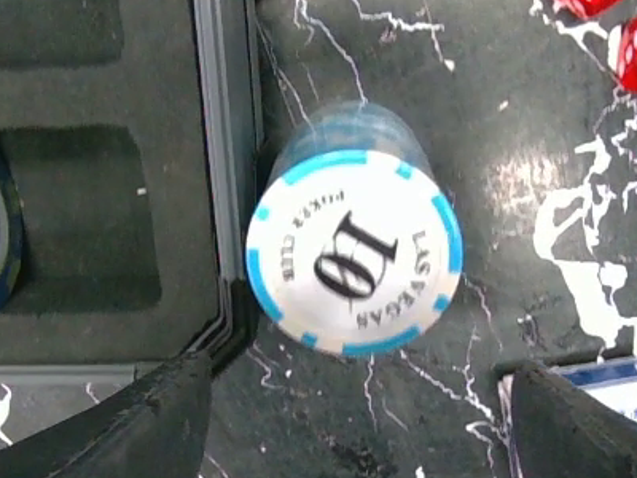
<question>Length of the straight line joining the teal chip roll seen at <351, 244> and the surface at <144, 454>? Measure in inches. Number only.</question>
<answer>2.0</answer>
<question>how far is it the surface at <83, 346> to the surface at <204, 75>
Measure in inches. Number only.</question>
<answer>2.6</answer>
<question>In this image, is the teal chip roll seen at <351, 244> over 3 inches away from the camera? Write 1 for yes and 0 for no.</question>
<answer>1</answer>
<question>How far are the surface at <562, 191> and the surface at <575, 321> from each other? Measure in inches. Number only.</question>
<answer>1.6</answer>
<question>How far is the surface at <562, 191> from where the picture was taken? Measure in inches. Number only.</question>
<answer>7.4</answer>
